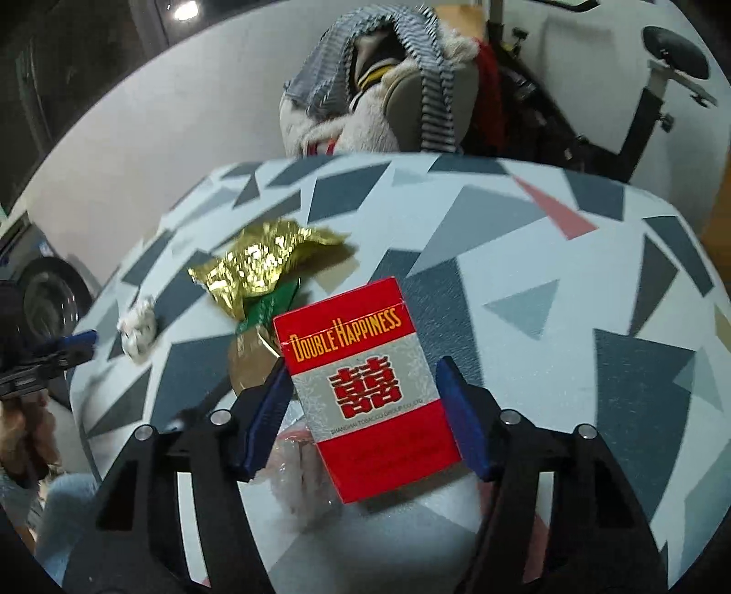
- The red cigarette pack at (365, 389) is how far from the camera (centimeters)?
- approximately 10.7 centimeters
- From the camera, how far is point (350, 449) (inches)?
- approximately 3.9 inches
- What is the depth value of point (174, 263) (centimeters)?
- approximately 33.7 centimeters
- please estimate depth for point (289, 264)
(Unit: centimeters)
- approximately 22.3 centimeters
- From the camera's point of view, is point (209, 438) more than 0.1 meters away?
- no
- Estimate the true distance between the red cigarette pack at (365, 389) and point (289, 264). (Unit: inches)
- approximately 5.7 inches
